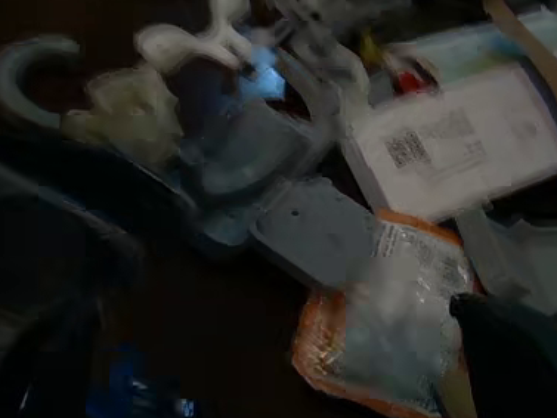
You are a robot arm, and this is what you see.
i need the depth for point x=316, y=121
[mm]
320 millimeters.
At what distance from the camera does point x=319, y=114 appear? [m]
0.326 meters.
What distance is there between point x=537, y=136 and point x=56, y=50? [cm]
24.7 centimeters.
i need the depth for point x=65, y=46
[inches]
12.1 inches.
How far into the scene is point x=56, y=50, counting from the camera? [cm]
30.2 centimeters.
